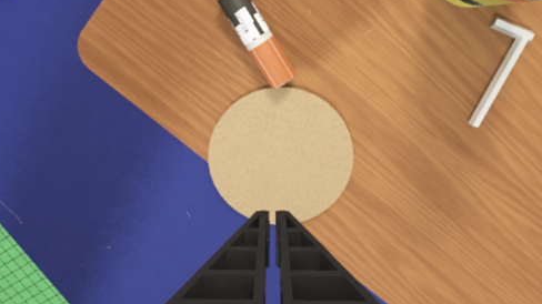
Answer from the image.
Camera view: the battery left or right of the gripper? left
how far is the coaster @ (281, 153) off the gripper centerline, left or right? right 6 mm
Is the coaster still farther away than 55 mm along the line the tool tip is pointing? yes
